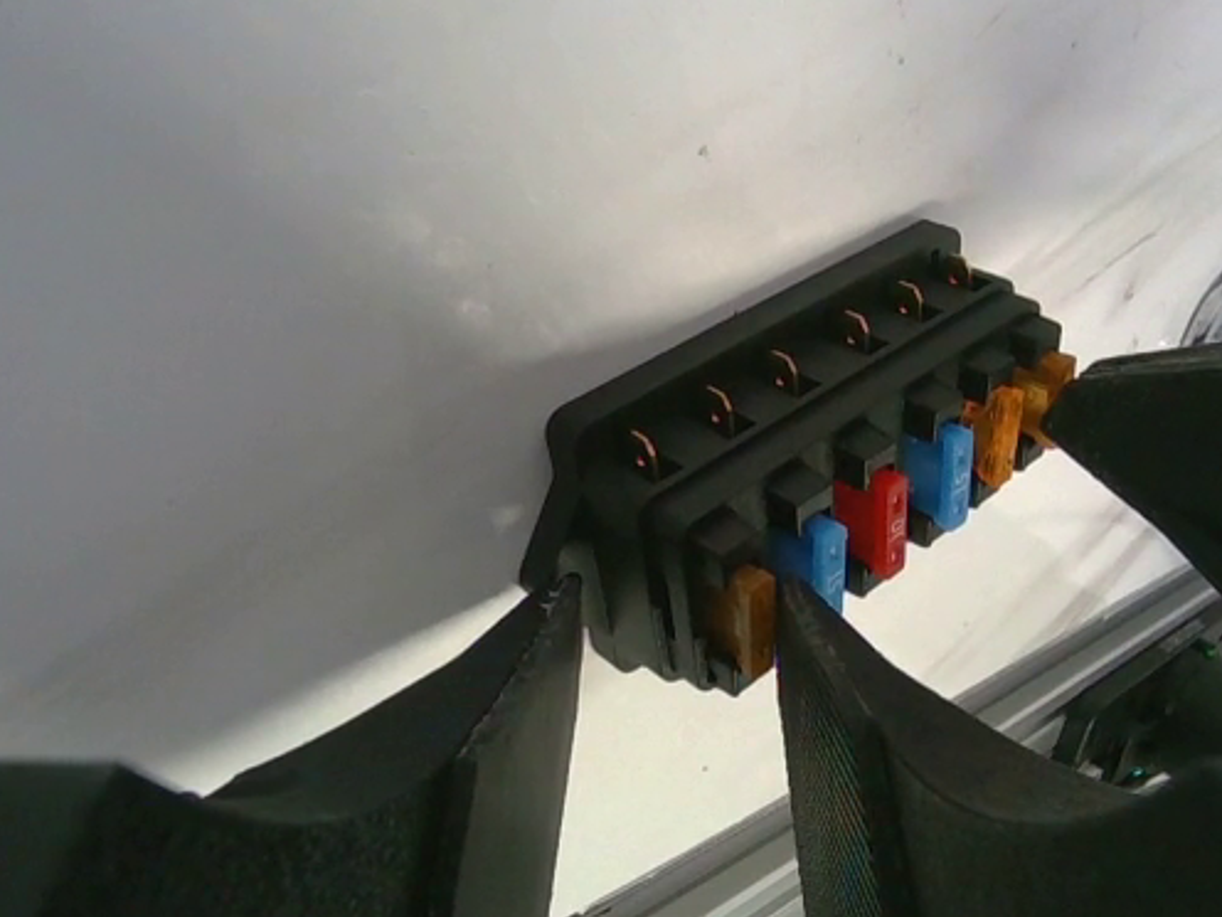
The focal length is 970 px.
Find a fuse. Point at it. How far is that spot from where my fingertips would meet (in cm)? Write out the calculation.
Where the fingertips would meet: pixel (637, 591), depth ≈ 15.0 cm
Fuse: pixel (870, 513), depth ≈ 15.6 cm
Forward = object depth − fingertip depth = 15.6 − 15.0 = 0.6 cm
Right of the fingertips ≈ 3.8 cm
Down from the fingertips ≈ -1.2 cm
Total distance = √(forward² + right² + down²) = √(0.6² + 3.8² + (-1.2)²) = 4.0 cm
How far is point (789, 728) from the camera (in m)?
0.13
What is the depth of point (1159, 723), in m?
0.43
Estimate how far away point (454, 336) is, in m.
0.13
